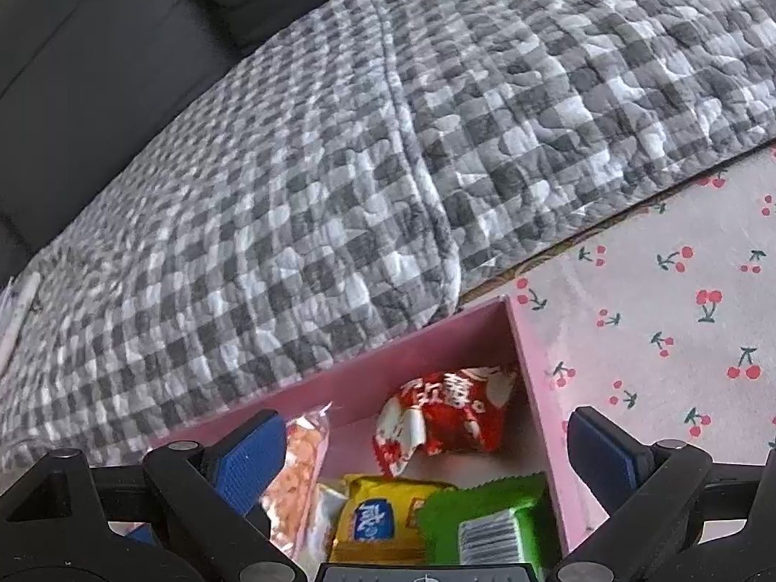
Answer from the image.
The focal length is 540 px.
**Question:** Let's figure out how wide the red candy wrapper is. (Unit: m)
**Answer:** 0.034

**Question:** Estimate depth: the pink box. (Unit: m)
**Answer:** 0.235

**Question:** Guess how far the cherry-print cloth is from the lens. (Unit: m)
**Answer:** 0.204

